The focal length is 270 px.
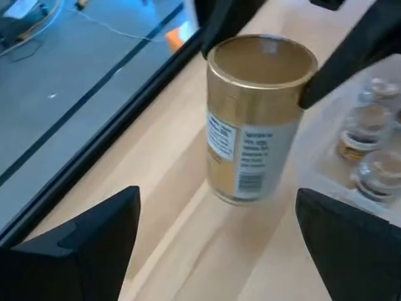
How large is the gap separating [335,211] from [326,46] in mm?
401

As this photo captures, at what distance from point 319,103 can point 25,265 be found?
0.368 m

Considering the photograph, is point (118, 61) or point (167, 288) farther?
point (118, 61)

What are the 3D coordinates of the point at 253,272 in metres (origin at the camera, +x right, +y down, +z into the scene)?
(0.050, 0.115, 0.257)

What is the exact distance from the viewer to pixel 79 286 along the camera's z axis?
6.0 cm

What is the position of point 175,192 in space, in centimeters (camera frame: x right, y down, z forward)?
(-3.0, 4.9, 31.9)

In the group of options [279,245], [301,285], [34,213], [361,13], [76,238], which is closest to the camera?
[76,238]

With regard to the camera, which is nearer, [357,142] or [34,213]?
[357,142]

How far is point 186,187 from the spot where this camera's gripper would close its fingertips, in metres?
0.212

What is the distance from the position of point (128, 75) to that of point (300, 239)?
5.739 feet

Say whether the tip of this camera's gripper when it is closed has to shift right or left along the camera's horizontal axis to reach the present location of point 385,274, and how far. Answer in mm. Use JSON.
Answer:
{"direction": "right", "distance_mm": 39}

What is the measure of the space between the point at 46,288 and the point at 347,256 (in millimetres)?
76

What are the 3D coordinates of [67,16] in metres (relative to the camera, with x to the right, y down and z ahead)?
(-1.252, -1.267, 2.487)

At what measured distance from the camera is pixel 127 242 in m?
0.090

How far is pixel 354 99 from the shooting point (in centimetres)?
35.0

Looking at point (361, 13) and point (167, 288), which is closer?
point (167, 288)

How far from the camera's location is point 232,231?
0.923ft

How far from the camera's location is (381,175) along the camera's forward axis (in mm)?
227

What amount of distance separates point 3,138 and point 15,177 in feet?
1.264

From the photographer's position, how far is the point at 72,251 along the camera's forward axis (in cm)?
5.8

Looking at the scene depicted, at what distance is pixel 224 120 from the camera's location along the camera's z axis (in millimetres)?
154

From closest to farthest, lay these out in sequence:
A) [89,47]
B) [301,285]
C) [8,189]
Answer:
[301,285] < [8,189] < [89,47]

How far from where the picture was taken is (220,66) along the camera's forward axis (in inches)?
5.73

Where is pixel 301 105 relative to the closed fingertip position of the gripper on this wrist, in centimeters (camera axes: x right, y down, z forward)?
(4.7, -4.3, 3.2)

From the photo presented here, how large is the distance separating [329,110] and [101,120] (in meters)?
1.475

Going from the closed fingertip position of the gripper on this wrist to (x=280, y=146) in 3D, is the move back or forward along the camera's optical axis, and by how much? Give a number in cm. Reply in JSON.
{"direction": "forward", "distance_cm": 5.3}

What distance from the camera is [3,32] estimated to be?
7.665 feet
